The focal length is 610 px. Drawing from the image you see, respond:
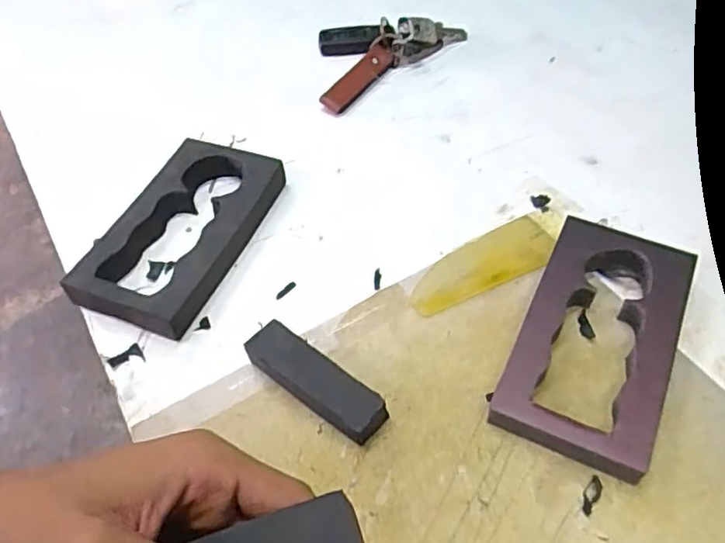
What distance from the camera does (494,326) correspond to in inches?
14.12

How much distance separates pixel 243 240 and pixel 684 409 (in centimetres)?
27.7

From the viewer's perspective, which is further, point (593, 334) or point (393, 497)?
point (593, 334)

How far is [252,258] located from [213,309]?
0.150 ft

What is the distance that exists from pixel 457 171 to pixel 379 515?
249 millimetres

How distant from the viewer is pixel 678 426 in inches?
12.44

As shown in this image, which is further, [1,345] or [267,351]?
[1,345]

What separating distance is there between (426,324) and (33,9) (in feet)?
1.94

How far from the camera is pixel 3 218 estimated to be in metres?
1.45

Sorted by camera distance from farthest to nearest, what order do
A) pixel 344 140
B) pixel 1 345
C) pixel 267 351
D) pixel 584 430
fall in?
pixel 1 345
pixel 344 140
pixel 267 351
pixel 584 430

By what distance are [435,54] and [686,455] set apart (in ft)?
1.22

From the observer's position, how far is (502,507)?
0.30m

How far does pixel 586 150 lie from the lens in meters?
0.45

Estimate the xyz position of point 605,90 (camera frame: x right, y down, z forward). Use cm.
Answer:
(19.8, -14.8, 49.6)

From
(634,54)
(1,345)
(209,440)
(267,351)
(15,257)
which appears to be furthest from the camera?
(15,257)

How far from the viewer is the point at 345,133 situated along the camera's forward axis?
1.560 ft

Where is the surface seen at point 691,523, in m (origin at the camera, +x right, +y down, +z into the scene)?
(0.155, 0.119, 0.287)

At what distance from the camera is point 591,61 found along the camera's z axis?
51.9 centimetres

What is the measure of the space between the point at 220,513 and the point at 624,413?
7.81 inches

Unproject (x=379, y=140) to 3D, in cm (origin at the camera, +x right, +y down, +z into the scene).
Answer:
(1.4, -10.2, 47.2)

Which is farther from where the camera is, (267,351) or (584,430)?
(267,351)

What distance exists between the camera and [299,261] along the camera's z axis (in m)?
0.40

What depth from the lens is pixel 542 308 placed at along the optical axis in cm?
34.2
